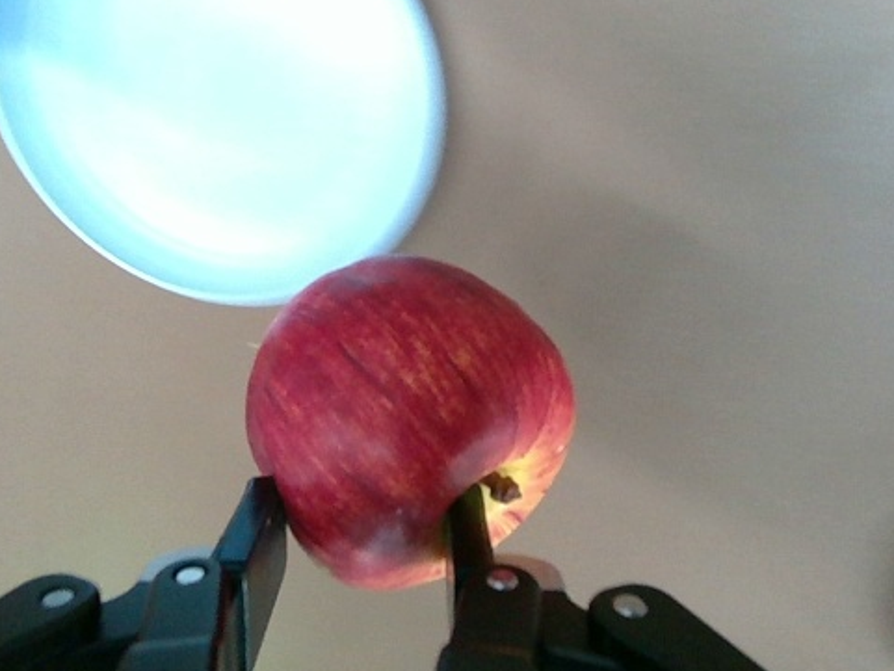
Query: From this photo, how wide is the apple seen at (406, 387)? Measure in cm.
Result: Edge to edge, the apple seen at (406, 387) spans 6.6 cm.
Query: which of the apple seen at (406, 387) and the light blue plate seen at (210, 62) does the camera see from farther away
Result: Measured from the camera, the farther of the apple seen at (406, 387) and the light blue plate seen at (210, 62) is the light blue plate.
